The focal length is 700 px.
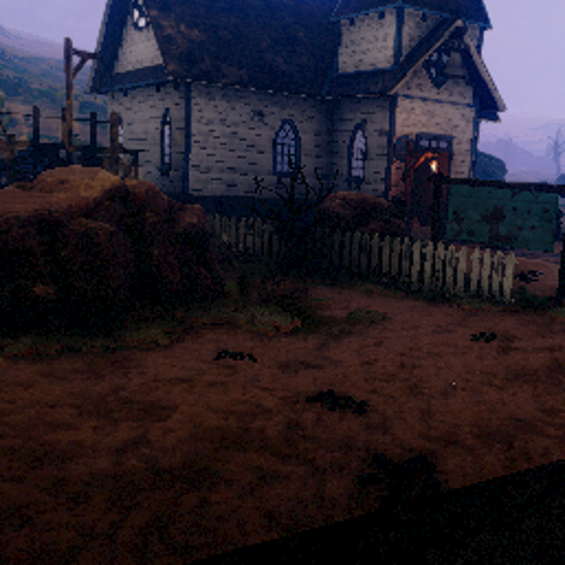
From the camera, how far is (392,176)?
25191 millimetres

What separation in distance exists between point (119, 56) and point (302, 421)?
2876 cm

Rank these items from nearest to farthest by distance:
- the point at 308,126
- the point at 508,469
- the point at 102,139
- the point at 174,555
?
the point at 174,555 → the point at 508,469 → the point at 308,126 → the point at 102,139

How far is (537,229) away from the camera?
43.4 ft

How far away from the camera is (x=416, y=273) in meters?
13.8

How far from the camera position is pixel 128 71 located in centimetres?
3101

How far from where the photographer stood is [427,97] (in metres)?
25.4

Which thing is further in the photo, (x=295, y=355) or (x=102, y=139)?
(x=102, y=139)

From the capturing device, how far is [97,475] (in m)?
5.43

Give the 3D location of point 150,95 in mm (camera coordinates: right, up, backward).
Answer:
(-5082, 7378, -28762)

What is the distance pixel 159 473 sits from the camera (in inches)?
216

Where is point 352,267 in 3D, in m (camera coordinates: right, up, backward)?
(1.53, 0.32, -14.86)

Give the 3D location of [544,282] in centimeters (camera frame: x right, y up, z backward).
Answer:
(599, 0, -1548)

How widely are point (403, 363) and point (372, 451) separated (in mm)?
2866

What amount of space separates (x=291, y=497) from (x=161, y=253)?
6275 millimetres

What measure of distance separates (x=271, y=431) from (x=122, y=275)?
4.40 m

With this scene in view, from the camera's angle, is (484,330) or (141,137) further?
(141,137)

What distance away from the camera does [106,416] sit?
665 cm

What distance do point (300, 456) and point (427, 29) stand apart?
22357 mm

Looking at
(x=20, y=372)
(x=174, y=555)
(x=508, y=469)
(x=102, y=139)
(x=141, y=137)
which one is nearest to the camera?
(x=174, y=555)

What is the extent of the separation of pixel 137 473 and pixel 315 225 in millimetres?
11120

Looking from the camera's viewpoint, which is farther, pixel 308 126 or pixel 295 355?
pixel 308 126

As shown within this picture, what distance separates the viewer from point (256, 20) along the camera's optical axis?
93.9 feet
